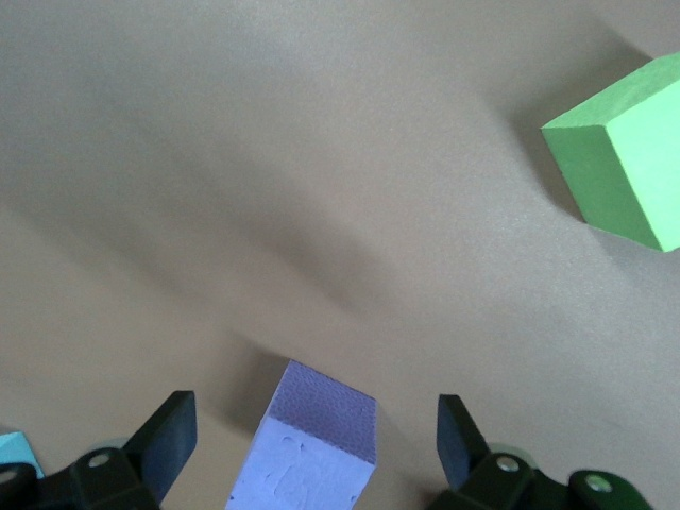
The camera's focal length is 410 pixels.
> I wonder if point (x=396, y=476) is further away from the camera than the lavender block at pixel (x=318, y=424). Answer yes or no.
yes
> I wonder if point (x=277, y=47) is further away from the camera than point (x=443, y=414). Answer yes or no.
yes
> I wonder if point (x=504, y=243) is further away from the camera than point (x=50, y=439). Answer yes or no.
no
> I wonder if point (x=629, y=142) is further away from the camera than point (x=19, y=52). Answer yes or no.
no
